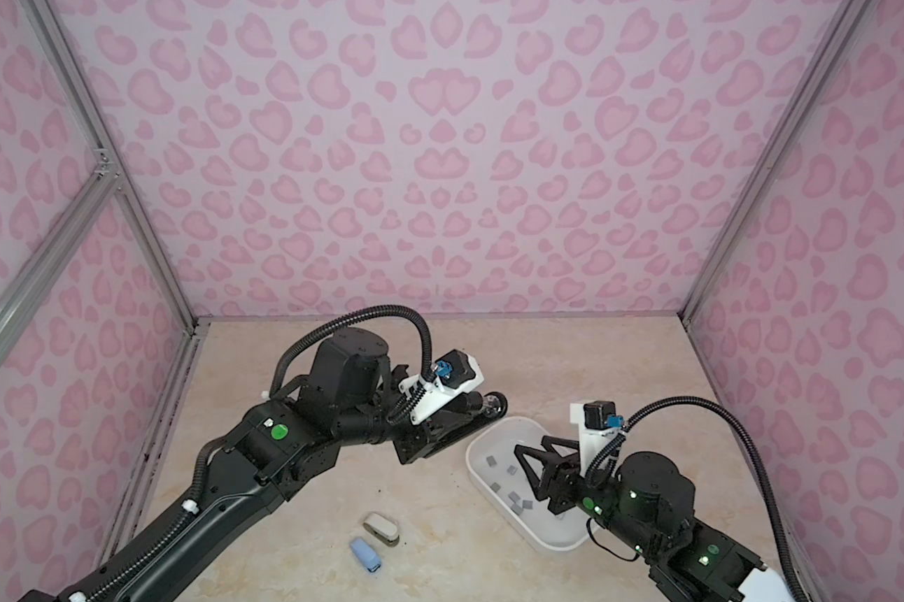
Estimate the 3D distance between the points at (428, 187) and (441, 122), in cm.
12.7
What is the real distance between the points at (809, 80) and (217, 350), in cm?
121.6
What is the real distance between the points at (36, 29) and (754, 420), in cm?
141.7
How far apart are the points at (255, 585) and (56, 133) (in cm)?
79.0
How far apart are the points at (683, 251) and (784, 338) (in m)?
0.275
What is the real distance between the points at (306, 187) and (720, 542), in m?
0.885
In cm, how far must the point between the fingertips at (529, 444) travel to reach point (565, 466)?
8.8
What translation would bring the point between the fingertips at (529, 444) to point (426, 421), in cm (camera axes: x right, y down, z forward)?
-15.0, -5.1, -16.7
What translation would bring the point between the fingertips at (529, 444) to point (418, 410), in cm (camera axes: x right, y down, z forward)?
-15.9, -6.4, -17.3
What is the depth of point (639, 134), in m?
0.942
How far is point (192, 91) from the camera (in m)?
0.878
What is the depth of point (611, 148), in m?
0.963
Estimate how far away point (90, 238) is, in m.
0.940
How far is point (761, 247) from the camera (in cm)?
102.0
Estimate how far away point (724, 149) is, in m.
0.961
